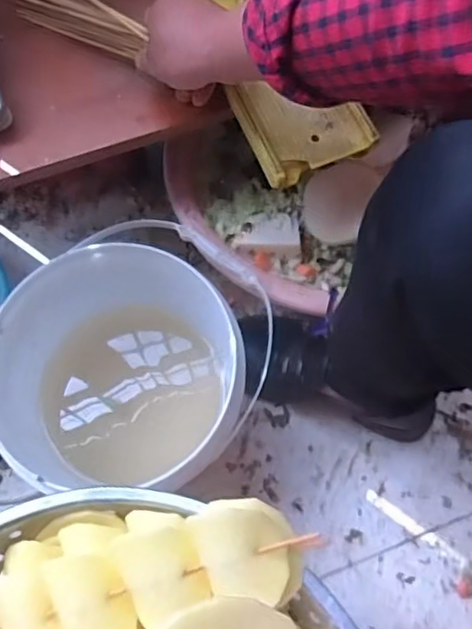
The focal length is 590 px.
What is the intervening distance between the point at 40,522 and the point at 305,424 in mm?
389

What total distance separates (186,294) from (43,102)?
254mm

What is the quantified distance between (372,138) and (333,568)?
44.3 cm

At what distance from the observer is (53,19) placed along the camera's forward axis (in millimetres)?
542

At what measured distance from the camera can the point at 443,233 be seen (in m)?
0.29

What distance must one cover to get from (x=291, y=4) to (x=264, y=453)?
48.7 centimetres

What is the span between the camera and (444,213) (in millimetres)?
286

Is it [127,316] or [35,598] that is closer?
[35,598]

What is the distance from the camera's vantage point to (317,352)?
0.65m

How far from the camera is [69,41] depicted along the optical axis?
1.788ft

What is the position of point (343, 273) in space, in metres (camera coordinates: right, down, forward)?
(0.106, -0.042, 0.591)

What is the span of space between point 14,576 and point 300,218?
41.2 centimetres

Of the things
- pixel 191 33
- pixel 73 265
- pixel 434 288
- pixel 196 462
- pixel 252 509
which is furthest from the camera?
pixel 73 265

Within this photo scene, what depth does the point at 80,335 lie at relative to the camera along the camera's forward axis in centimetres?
63.2

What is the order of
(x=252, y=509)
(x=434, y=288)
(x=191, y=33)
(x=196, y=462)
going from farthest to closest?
1. (x=196, y=462)
2. (x=191, y=33)
3. (x=252, y=509)
4. (x=434, y=288)

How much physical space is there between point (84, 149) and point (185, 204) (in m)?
0.13

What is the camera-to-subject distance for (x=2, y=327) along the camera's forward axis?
0.53 m

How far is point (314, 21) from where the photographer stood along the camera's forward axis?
13.31 inches

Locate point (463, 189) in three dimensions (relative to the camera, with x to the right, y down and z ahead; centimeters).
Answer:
(10.5, -5.8, 27.6)

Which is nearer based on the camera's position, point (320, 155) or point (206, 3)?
point (206, 3)

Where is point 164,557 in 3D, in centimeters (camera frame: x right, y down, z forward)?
(-4.3, 14.2, 35.1)

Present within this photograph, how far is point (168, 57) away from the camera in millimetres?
438
